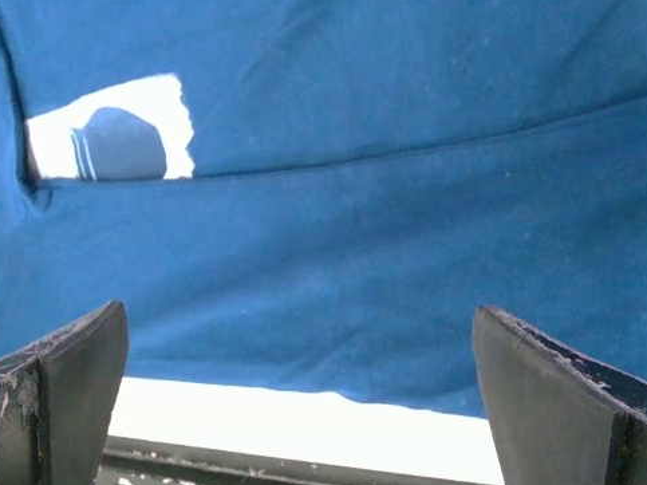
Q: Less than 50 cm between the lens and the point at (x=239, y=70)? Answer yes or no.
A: yes
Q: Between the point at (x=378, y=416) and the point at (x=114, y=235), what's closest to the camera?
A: point at (x=378, y=416)
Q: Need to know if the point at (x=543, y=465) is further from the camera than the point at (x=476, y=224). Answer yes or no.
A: no
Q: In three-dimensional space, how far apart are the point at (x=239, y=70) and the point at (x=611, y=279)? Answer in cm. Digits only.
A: 17.2
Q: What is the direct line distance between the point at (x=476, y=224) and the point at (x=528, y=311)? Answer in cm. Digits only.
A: 3.7
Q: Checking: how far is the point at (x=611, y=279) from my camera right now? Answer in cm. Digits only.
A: 19.5
